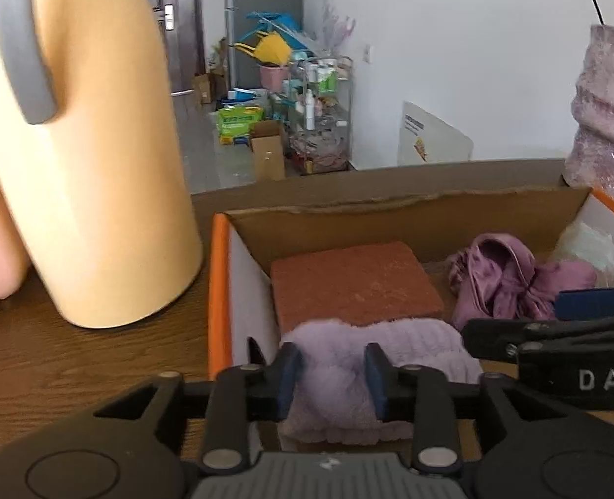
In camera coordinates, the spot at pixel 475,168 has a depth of 43.0cm.
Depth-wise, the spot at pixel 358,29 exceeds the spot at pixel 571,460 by 151.3cm.
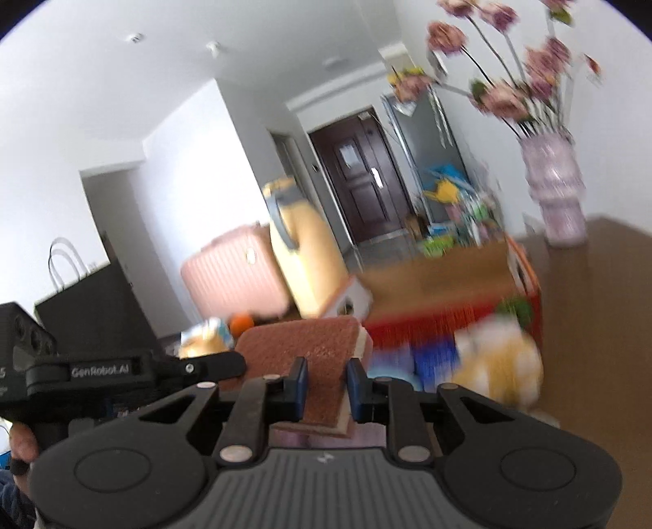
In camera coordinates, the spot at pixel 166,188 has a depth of 312.8cm.
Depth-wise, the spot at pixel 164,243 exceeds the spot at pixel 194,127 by 69.7cm.
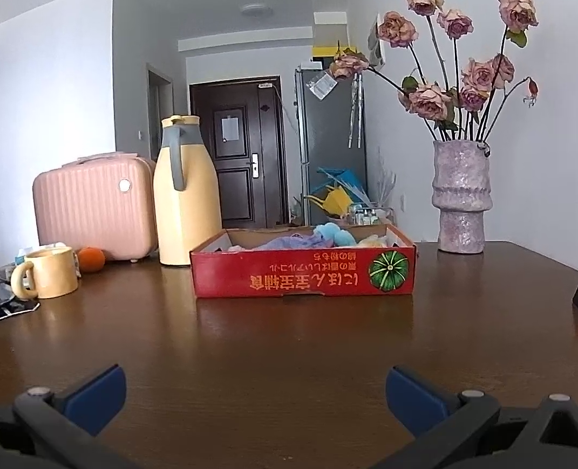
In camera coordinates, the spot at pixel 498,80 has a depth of 68.6cm.
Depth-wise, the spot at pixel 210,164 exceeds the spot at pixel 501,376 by 50.7cm.
